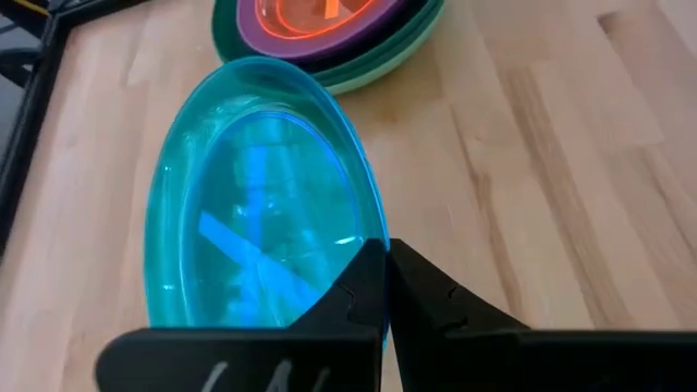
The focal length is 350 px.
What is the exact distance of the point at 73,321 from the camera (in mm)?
323

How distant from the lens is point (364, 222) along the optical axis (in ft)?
0.407

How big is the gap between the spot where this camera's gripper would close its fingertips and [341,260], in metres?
0.025

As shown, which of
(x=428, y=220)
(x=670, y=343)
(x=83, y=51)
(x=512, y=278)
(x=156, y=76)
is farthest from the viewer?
(x=83, y=51)

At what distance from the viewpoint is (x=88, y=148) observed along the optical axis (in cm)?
40.5

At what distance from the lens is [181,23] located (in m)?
0.451

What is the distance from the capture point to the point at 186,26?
445 millimetres

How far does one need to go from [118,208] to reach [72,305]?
0.099 meters

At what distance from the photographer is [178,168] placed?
0.513 ft

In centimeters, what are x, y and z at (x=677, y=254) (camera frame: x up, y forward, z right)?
(-3.5, 22.5, 21.1)

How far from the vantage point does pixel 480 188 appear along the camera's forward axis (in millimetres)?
273

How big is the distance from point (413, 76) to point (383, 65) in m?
0.048

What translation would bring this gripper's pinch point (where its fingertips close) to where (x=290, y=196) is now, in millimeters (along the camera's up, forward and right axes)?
(20, 30, -34)

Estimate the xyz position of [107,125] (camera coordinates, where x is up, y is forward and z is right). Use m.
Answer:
(0.087, 0.412, -0.288)

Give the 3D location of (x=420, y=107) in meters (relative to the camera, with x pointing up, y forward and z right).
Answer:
(0.082, 0.314, 0.062)

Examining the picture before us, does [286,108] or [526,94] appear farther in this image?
[526,94]

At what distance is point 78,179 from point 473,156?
0.418m

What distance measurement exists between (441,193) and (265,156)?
17.3 centimetres

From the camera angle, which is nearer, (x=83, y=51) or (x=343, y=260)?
(x=343, y=260)

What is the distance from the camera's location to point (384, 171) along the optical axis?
299mm

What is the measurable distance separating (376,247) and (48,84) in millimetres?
575

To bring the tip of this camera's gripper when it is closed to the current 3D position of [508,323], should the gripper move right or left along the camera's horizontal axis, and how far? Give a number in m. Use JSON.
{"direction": "right", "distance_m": 0.017}

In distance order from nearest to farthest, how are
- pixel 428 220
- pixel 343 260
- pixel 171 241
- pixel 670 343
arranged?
1. pixel 670 343
2. pixel 343 260
3. pixel 171 241
4. pixel 428 220

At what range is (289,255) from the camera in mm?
140

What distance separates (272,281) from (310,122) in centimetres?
6.5

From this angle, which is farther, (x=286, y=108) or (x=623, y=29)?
(x=623, y=29)

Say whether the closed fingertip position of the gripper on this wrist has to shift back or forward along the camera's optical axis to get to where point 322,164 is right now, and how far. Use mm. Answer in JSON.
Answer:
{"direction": "forward", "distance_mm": 22}
